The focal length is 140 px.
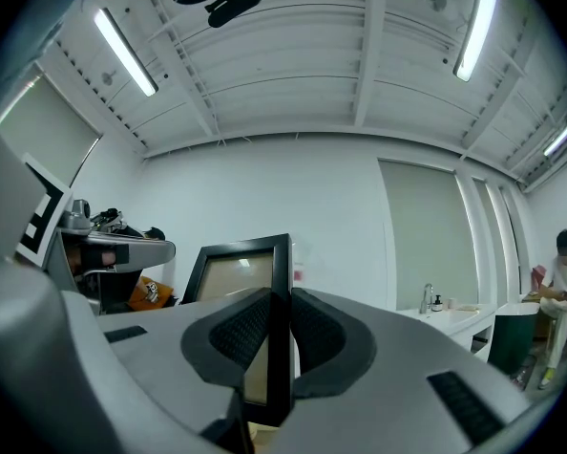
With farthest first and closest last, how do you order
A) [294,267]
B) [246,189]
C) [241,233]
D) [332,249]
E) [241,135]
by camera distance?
[241,135] → [246,189] → [241,233] → [332,249] → [294,267]

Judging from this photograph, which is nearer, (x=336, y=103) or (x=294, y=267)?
(x=294, y=267)

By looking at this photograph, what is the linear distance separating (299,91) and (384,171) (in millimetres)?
1323

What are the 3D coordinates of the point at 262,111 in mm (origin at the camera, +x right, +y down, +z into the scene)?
(-255, -1448, 1489)

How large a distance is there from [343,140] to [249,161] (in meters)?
1.199

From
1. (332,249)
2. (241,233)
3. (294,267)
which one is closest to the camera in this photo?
(294,267)

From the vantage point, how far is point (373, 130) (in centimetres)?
132.4

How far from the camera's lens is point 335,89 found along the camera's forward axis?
1.115 m

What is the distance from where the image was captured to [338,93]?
1.150 m

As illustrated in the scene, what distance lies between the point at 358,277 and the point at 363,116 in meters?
1.629

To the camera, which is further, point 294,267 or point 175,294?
point 175,294

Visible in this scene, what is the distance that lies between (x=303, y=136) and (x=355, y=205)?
1143 millimetres

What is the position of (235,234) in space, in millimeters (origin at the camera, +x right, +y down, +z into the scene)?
(-468, 77, 1361)

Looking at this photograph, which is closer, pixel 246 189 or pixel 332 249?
pixel 332 249

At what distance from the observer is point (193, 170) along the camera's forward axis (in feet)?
5.863

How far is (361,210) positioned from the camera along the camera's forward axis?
4.072ft

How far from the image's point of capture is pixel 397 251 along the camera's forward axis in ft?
3.670

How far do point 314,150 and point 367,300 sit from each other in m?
1.620

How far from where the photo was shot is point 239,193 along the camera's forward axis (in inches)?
59.47

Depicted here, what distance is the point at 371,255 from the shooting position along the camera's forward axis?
3.625ft

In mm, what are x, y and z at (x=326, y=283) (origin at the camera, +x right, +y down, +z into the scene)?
(346, 452, 1097)

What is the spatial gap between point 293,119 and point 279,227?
4.472 ft

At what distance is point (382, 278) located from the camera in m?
1.032
